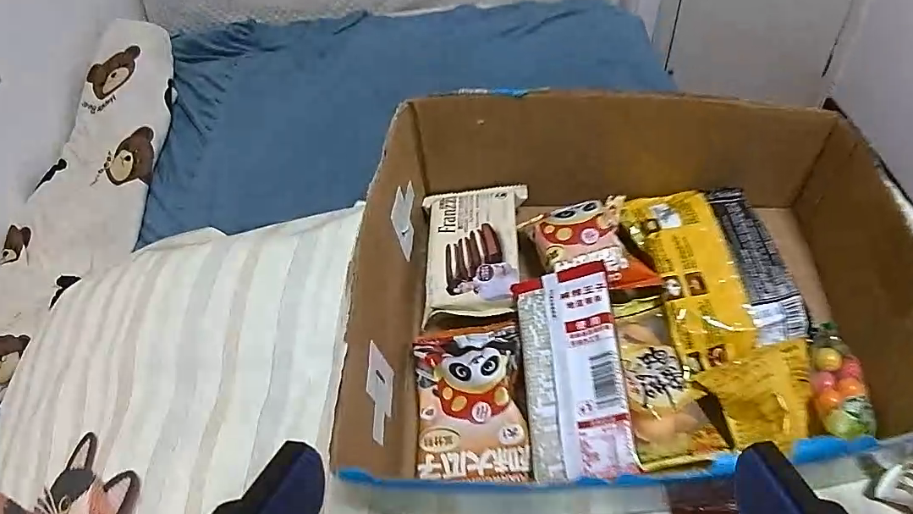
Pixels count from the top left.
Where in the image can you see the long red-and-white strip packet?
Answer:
(581, 372)
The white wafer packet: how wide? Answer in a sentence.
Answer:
Edge to edge, the white wafer packet spans 6.6cm.
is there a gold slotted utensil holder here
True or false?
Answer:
False
